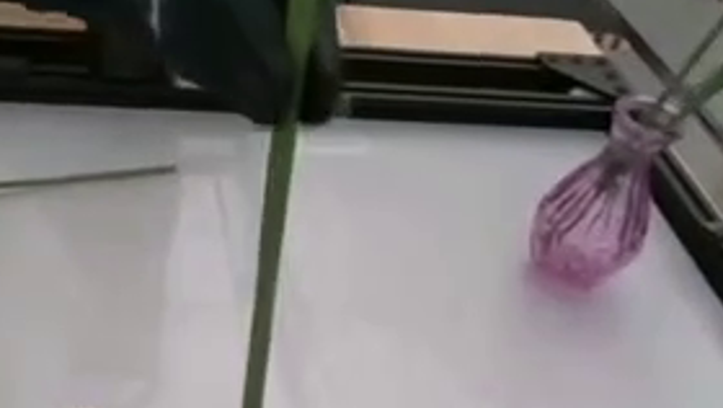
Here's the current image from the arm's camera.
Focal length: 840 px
Prompt: Distance of pixel (27, 236) from the lens? Measure in centimetres. Round it.
Response: 46cm

Prompt: In terms of distance to the camera, which is greater: pixel (466, 156) or pixel (659, 404)?
Response: pixel (466, 156)

Prompt: Would pixel (675, 349) be more than 40cm from the camera in this shot? Yes or no?
Response: yes

Prompt: what is distance of pixel (561, 329) to the camera
Measure in centimetres. Round it.
Response: 51cm

Prompt: Is pixel (145, 71) at less than 30cm from the camera? Yes or no?
Response: no

